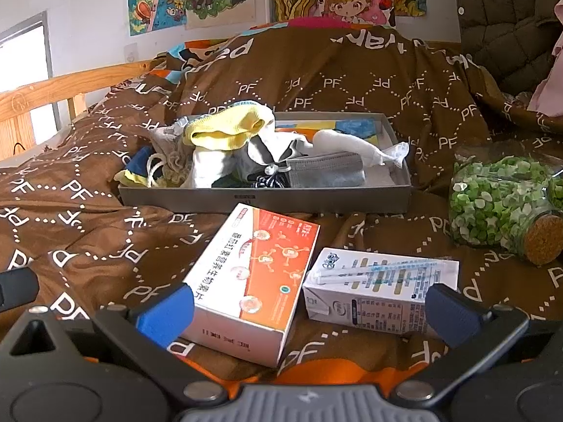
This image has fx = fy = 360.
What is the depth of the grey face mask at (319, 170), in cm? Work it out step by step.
Physical size ≈ 8.8 cm
Edge pixels: (288, 172), (363, 168)
Size in the image = √((363 - 288)² + (172 - 168)²) = 75 px
Depth = focal length · physical size / size in the image = 360 · 8.8 / 75 = 42.2 cm
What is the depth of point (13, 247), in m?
0.256
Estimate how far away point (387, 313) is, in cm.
24.8
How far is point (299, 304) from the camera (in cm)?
28.8
